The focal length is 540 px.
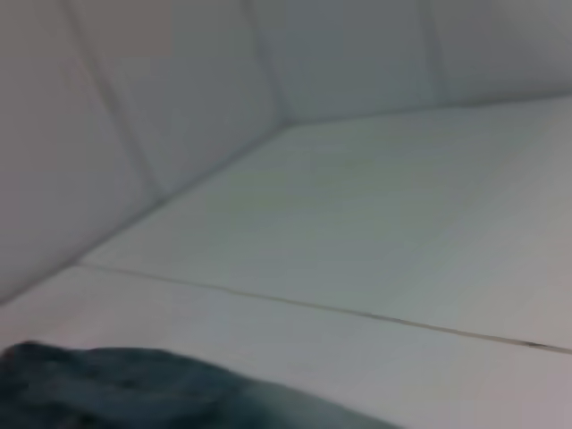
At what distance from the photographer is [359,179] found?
770 millimetres

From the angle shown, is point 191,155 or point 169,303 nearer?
point 169,303

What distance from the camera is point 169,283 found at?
66.0 cm

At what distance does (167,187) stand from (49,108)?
9.11 inches

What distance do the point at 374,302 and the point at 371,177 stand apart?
0.306 metres

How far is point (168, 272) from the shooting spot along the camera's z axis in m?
0.690

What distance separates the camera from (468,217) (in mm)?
575

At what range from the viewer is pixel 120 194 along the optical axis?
2.927 ft

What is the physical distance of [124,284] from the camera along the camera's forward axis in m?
0.700

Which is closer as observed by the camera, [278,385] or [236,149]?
[278,385]

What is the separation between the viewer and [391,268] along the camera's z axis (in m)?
0.532

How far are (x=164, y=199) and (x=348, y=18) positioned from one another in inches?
17.58

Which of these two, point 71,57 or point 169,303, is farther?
point 71,57

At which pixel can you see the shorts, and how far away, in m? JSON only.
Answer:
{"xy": [134, 389], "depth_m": 0.446}

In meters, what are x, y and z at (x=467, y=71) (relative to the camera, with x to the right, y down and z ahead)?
(0.280, -0.230, 0.869)

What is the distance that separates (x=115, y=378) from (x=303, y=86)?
2.436 feet

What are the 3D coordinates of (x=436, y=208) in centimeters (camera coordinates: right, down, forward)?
(16.4, -0.9, 61.7)

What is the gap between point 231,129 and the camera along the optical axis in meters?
1.046
